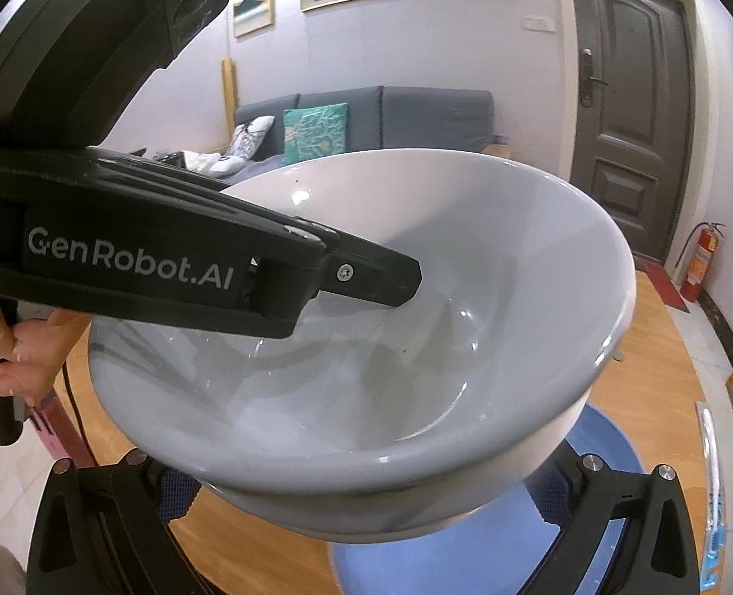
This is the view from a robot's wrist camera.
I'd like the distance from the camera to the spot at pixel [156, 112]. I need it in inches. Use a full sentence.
Seen from the camera, the spot at pixel [156, 112] lies at a depth of 56.9in.

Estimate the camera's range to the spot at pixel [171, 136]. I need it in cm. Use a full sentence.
The spot at pixel [171, 136] sits 163.5cm from the camera.

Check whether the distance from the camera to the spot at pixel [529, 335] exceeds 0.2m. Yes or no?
No

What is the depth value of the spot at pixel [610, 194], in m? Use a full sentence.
From the viewpoint of this photo, the spot at pixel [610, 194] is 1.438m away.

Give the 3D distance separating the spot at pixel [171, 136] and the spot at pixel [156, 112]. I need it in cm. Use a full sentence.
The actual distance between the spot at pixel [171, 136] and the spot at pixel [156, 112] is close to 22.8cm.

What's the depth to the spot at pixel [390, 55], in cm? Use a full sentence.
From where the picture was taken, the spot at pixel [390, 55] is about 141.7cm away.

